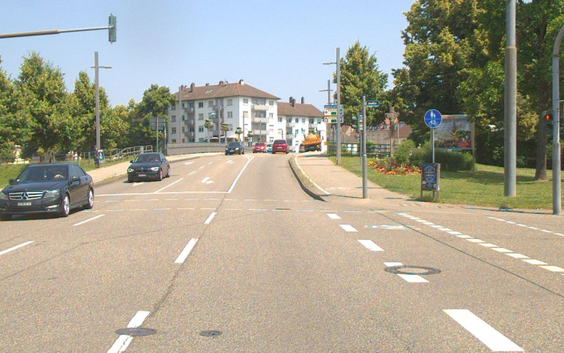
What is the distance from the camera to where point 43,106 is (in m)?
44.3

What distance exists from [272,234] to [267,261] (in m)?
3.66

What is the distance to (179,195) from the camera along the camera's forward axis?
88.5 feet

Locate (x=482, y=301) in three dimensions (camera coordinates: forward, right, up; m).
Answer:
(7.82, 2.23, -1.33)

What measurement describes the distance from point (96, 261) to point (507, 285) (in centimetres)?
595

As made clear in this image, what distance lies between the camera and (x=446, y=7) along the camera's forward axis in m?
56.7

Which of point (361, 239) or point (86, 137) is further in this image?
point (86, 137)

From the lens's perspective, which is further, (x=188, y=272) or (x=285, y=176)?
(x=285, y=176)

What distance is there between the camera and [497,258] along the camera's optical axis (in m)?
11.2

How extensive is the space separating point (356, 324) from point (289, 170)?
1557 inches

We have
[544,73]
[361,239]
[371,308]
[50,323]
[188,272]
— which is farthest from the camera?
[544,73]

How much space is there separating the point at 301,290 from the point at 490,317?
2.27 metres

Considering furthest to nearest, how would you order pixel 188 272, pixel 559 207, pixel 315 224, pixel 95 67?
pixel 95 67 → pixel 559 207 → pixel 315 224 → pixel 188 272

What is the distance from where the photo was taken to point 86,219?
18.1 meters

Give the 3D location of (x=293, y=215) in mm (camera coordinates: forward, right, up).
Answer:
(18954, 307, -1009)

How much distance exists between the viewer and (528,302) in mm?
7686

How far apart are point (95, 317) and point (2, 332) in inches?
34.7

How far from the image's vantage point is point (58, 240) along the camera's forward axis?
43.4 feet

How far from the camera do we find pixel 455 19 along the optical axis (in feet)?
189

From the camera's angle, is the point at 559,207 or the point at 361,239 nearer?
the point at 361,239

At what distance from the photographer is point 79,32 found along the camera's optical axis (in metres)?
24.2

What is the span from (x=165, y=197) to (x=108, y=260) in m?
15.5

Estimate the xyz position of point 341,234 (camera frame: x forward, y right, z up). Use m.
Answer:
(14.52, 1.23, -1.14)
